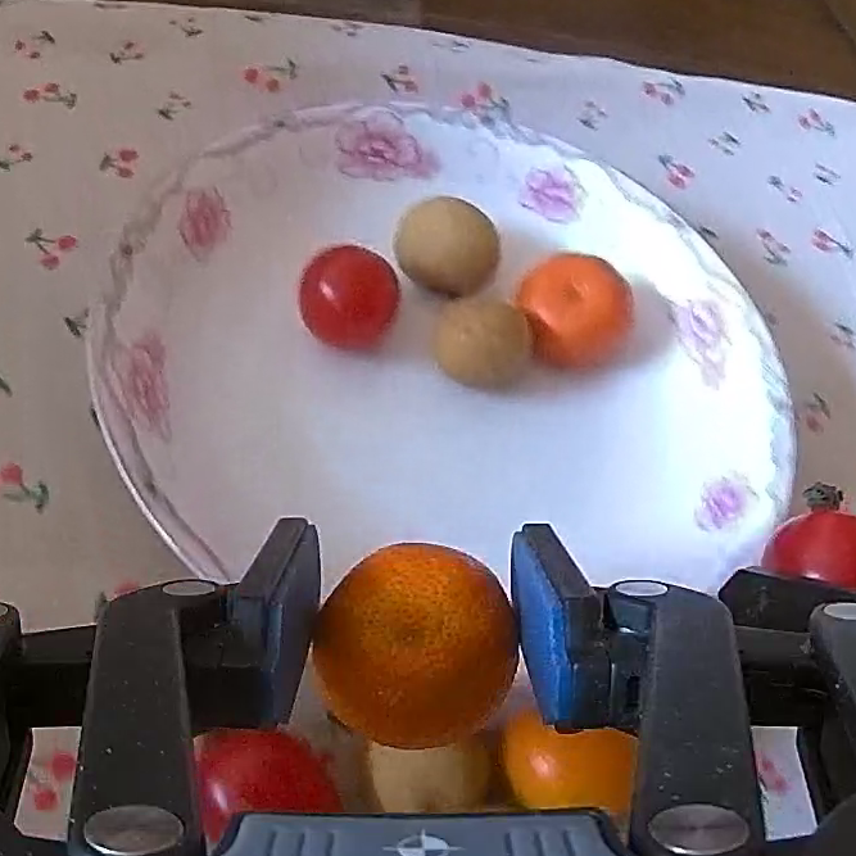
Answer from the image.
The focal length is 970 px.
Prompt: After a horizontal flip of the picture, which one should I tell a viewer is the rightmost, the red tomato @ column 349, row 295 or the small orange @ column 574, row 308?
Response: The red tomato.

Prompt: Suppose a calibration error shifted a marker from the red tomato @ column 349, row 295 to the small orange @ column 574, row 308. In which direction is the shift, left or right?
Response: Right.

Prompt: If we cropped this photo down to only its left half, would the part of the white floral plate @ column 298, row 485 still be in it?
Response: Yes.

